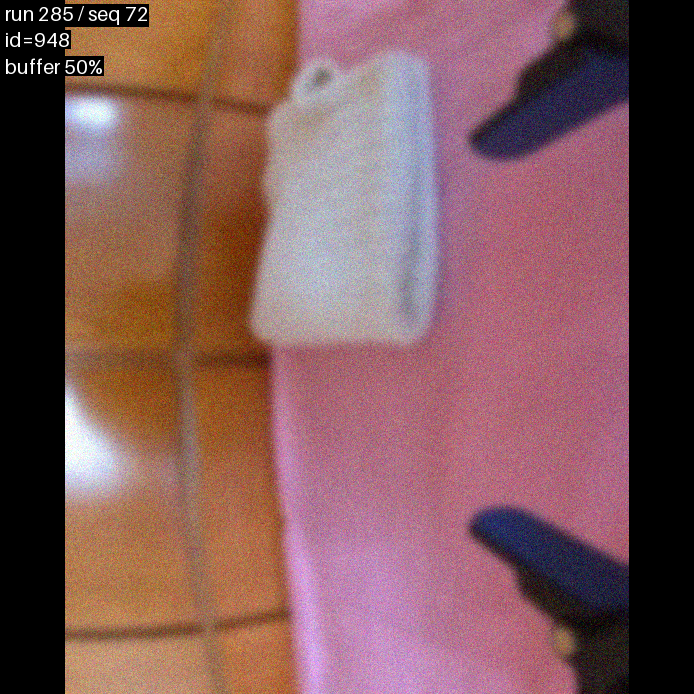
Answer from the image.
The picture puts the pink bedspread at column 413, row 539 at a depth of 30.7cm.
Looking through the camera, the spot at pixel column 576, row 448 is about 19.1cm away.
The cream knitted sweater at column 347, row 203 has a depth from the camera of 28.9cm.
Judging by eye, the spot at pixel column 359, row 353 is 37.9cm from the camera.
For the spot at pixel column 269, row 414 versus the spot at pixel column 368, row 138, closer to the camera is the spot at pixel column 368, row 138.
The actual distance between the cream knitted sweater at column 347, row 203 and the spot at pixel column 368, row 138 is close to 5.0cm.
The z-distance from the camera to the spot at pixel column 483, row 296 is 25.1cm.
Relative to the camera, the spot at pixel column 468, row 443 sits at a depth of 26.1cm.
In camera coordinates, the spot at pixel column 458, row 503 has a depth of 26.7cm.
